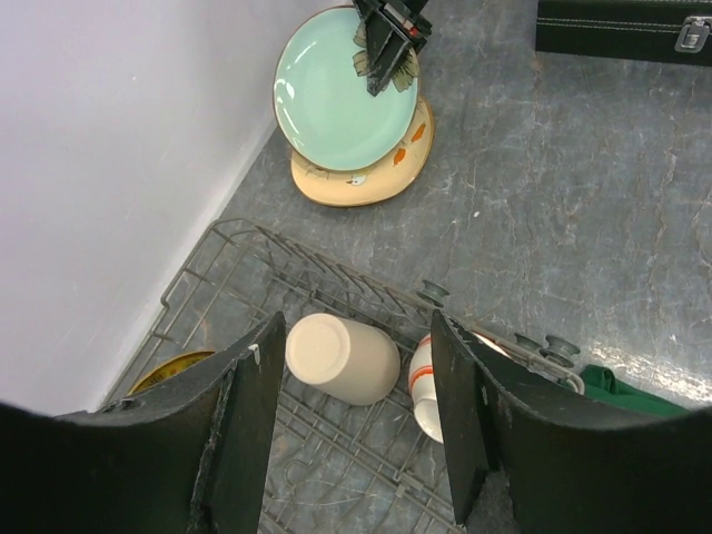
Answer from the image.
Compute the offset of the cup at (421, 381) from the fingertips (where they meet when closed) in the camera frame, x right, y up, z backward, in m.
(0.054, -0.081, -0.236)

